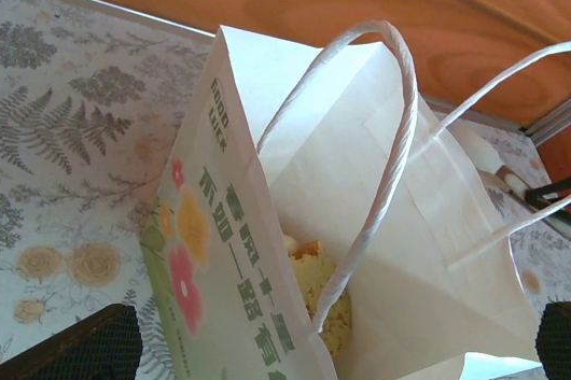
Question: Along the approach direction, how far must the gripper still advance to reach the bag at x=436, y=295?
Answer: 13 centimeters.

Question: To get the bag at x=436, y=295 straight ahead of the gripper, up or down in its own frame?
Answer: Down.

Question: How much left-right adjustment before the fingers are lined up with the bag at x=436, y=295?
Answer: 6 centimeters right.

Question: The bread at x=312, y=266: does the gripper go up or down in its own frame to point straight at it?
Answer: Down.

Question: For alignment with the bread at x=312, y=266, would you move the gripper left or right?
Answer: Left.

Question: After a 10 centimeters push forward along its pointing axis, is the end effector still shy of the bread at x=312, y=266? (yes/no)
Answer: Yes.

